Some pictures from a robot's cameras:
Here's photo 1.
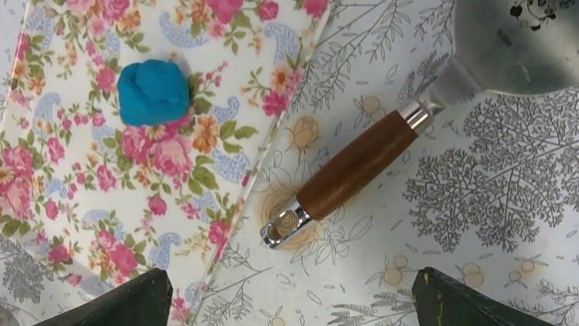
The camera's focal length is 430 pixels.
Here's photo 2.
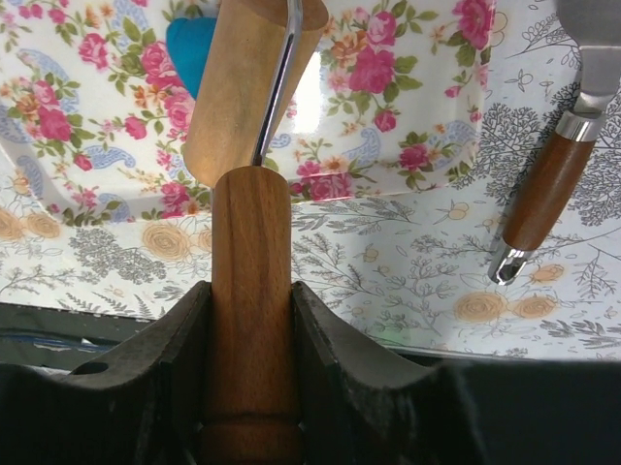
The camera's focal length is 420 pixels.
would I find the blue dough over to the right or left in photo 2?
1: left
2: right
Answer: 1
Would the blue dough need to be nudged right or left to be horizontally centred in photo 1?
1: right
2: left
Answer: 1
